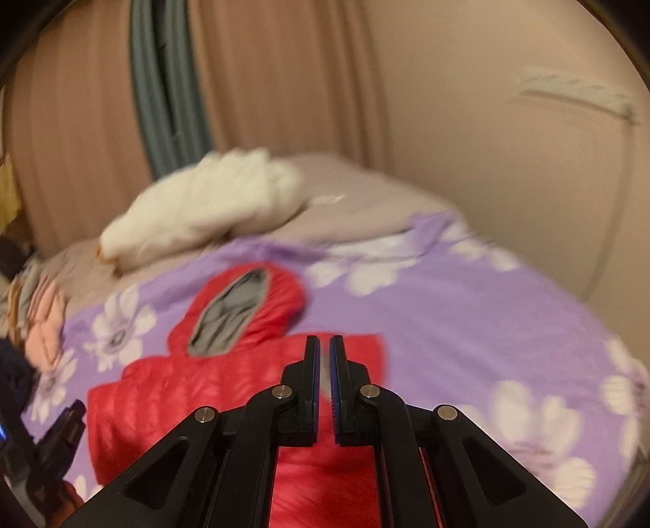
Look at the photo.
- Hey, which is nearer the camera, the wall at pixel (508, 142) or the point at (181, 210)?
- the point at (181, 210)
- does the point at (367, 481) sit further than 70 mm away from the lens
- Yes.
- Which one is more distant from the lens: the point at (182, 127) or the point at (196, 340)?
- That's the point at (182, 127).
